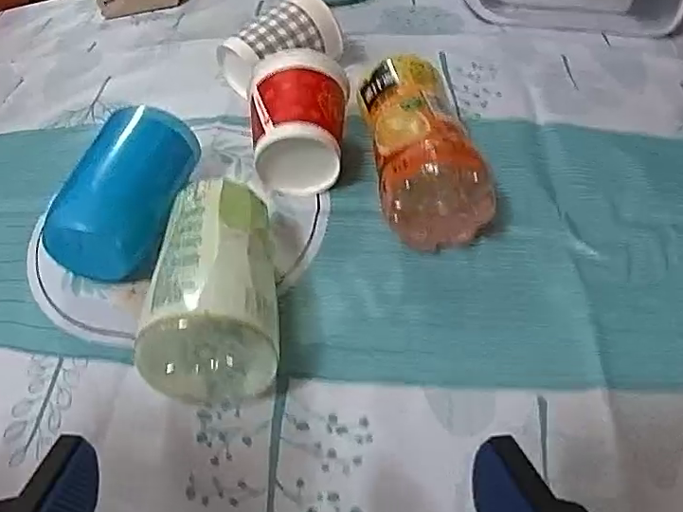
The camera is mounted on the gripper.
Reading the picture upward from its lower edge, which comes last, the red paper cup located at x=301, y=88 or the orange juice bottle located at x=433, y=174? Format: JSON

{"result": "the red paper cup"}

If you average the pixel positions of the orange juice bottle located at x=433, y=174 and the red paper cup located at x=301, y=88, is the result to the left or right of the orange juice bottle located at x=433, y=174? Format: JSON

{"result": "left"}

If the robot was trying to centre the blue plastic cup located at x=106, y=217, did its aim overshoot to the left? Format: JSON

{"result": "no"}

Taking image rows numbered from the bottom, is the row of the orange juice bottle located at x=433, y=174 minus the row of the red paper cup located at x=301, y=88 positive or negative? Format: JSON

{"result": "negative"}

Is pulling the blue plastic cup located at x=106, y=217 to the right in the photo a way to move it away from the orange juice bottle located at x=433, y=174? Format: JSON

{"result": "no"}

